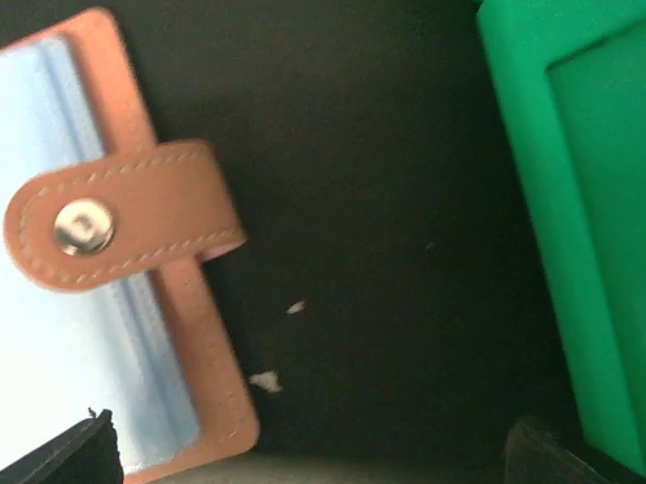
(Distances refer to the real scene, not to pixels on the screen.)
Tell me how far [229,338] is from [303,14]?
74 mm

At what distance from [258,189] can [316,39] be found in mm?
35

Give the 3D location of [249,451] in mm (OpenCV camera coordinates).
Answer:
(-17, 48, 112)

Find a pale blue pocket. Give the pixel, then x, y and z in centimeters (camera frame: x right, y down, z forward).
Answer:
[8,333], at (-7.0, 2.0, 10.7)

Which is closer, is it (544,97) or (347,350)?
(544,97)

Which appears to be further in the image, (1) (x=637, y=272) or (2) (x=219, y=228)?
(2) (x=219, y=228)

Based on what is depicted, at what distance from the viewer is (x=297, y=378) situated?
0.112m

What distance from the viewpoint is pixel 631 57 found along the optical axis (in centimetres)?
6.8

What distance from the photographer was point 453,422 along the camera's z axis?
0.358ft

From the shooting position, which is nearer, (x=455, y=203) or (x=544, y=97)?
(x=544, y=97)

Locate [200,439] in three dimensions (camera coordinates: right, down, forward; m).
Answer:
(-0.027, 0.043, 0.106)

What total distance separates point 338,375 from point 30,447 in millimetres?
70

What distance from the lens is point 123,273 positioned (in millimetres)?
86

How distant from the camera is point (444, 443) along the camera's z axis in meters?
0.109

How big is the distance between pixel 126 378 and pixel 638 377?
93 mm

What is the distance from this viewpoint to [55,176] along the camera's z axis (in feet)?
0.279

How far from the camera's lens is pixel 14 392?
0.107m

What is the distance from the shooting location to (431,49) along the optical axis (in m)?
0.112
